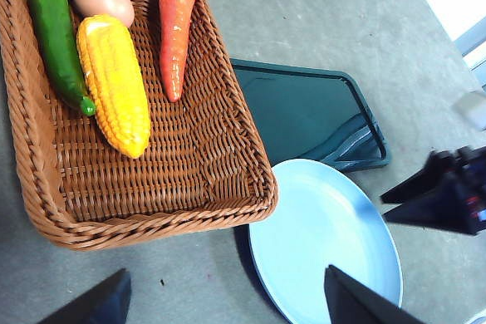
Fingertips to the brown wicker basket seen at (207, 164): how far? A rough figure will do.
Answer:
25 centimeters.
Is the gripper lined up with the carrot to within 3.9 centimeters?
Answer:
No.
Which side of the fingers is the green cucumber on, and how far over? A rough figure will do.
Answer:
14 centimeters left.
Whether the plate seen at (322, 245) is to the gripper's right.
Answer:
Yes.
Wrist camera view: which way, up or down, to aim the gripper at the corn?
Answer:
Up.
Looking at the image, does the corn sit to the right of the end effector?
Answer:
No.
Still short of the corn after the jaws advance 40 centimeters straight ahead?
Answer:
No.
